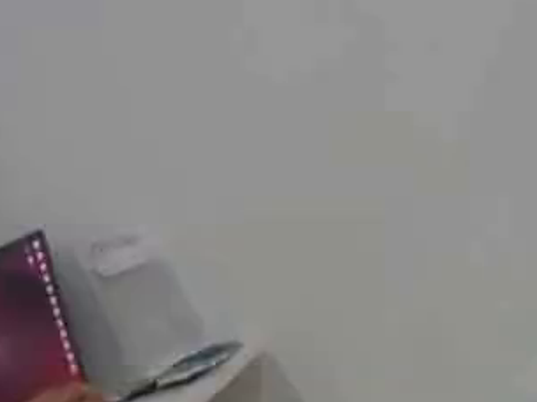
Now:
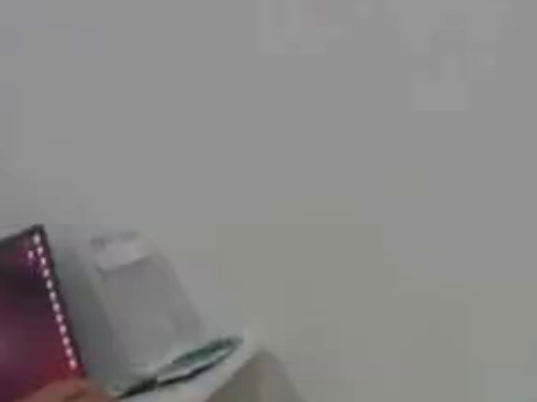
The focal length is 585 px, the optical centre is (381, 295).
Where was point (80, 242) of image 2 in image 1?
[81, 246]
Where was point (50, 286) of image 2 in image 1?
[50, 291]
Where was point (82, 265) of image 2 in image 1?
[82, 269]
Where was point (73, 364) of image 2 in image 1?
[74, 368]
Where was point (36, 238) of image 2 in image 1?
[36, 244]
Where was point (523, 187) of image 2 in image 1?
[520, 188]
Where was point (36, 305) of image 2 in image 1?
[37, 310]
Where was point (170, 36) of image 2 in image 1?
[167, 41]
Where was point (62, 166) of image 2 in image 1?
[62, 172]
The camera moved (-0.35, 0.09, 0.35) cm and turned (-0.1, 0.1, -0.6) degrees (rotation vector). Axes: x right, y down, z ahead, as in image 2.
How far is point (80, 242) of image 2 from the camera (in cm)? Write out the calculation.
Same point in image 1: (81, 246)
Lens distortion: small
Corrected for the turn = (81, 246) rotated by (0.1, -0.1, 0.6) degrees = (80, 242)
Shift in x = 80 - 80 = 0 px, too small to triangulate
Depth ≈ 83.1 cm
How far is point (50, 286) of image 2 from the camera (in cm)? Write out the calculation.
Same point in image 1: (50, 291)
Lens distortion: small
Corrected for the turn = (50, 291) rotated by (0.1, -0.1, 0.6) degrees = (49, 286)
Shift in x = 49 - 50 = -1 px, too small to triangulate
Depth ≈ 80.7 cm
